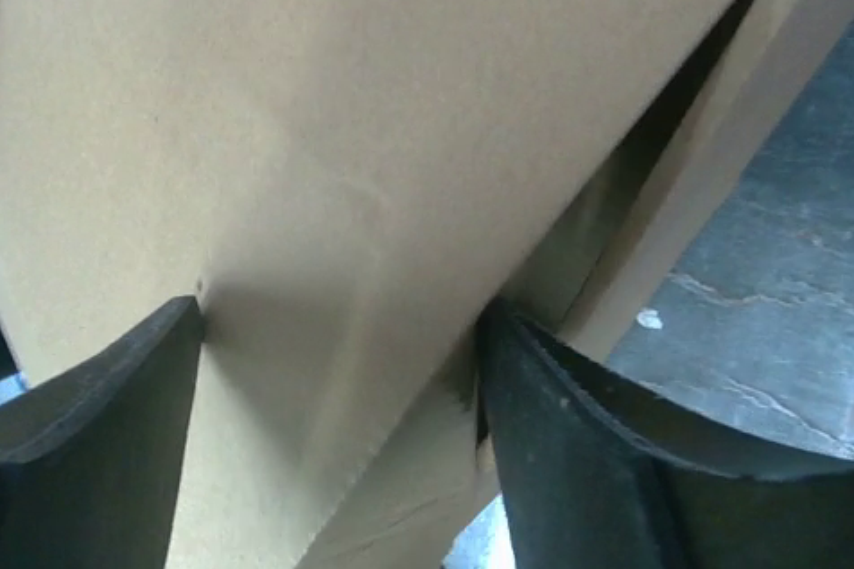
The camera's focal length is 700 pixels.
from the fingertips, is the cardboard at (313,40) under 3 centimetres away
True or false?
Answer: false
